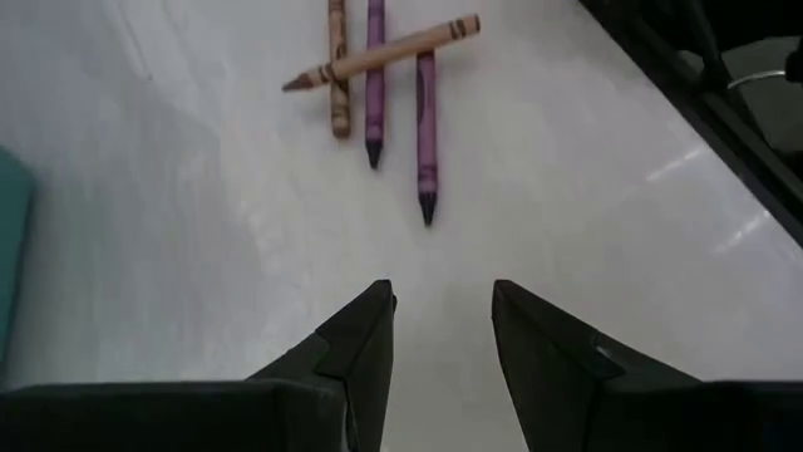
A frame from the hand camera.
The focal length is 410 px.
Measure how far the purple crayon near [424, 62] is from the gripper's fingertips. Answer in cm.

Around 12.6 cm

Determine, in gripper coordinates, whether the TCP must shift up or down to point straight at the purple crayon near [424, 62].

Up

